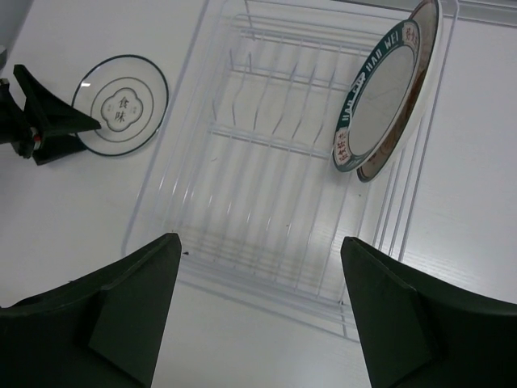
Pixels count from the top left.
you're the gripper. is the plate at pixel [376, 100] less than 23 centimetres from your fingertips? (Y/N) N
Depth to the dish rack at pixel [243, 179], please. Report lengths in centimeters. 48.1 centimetres
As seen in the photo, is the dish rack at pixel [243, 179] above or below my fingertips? above
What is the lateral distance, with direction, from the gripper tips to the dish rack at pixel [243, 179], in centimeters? 2.6 centimetres left
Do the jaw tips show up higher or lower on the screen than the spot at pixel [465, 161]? lower
